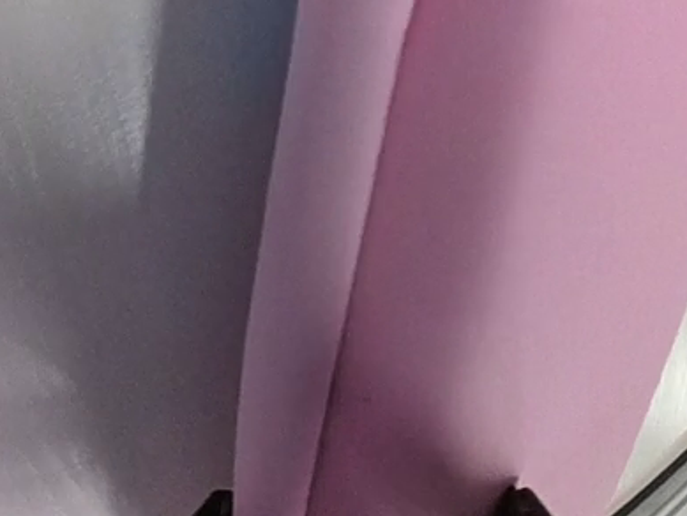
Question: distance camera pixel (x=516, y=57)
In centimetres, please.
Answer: roughly 6.1 cm

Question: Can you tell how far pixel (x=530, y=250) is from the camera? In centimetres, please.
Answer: roughly 7.2 cm

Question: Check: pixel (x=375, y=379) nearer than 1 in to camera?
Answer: no

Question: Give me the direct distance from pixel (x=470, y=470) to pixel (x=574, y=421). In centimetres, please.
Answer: roughly 2.6 cm

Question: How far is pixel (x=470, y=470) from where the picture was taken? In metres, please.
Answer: roughly 0.081 m

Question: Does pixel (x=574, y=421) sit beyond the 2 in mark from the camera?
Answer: yes

